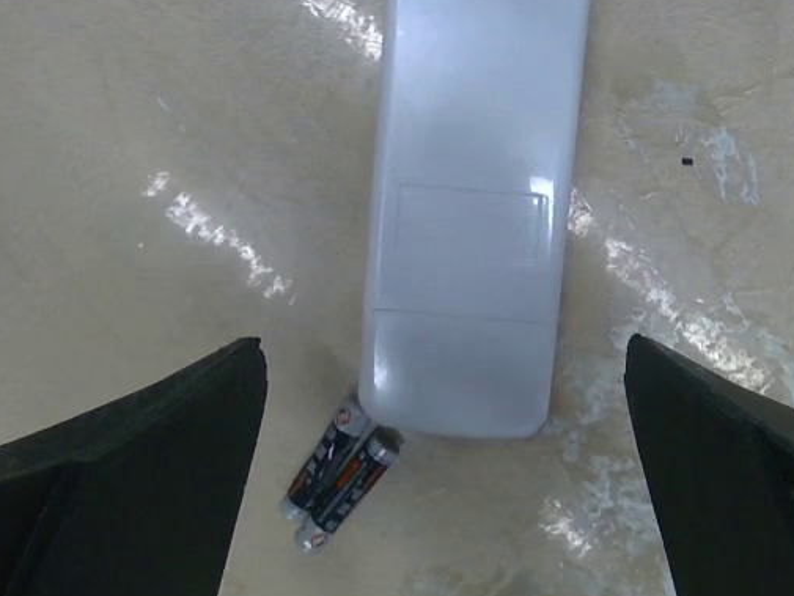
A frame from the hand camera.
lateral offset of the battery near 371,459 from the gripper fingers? Left 22 mm.
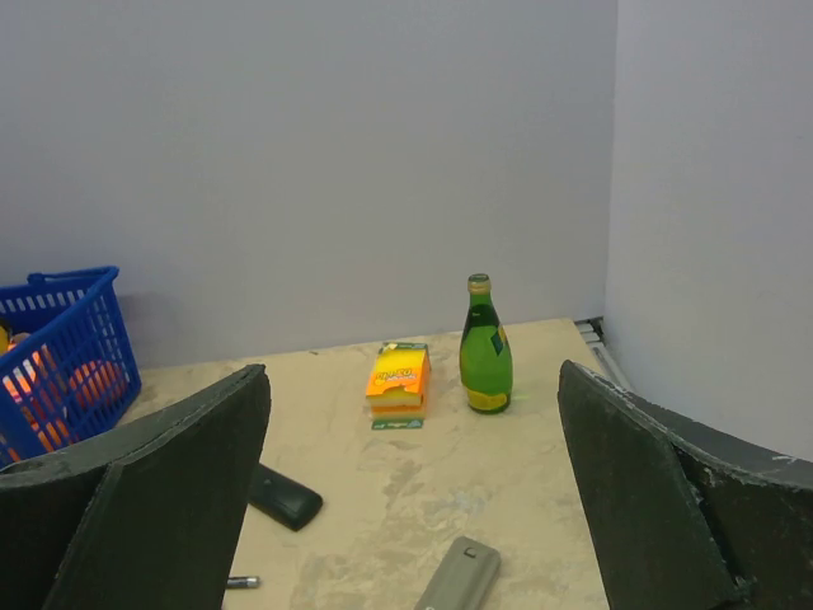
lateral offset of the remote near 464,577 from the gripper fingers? Right 44 mm.
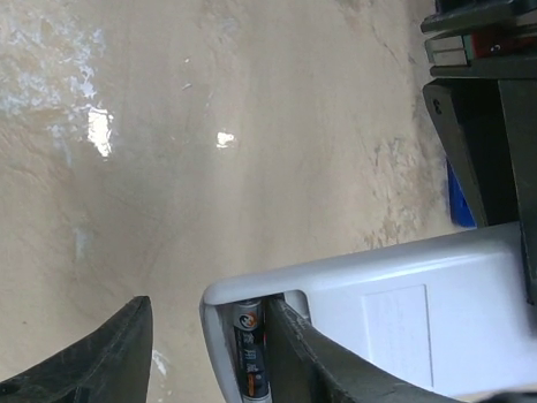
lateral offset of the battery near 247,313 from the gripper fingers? Right 12 mm.
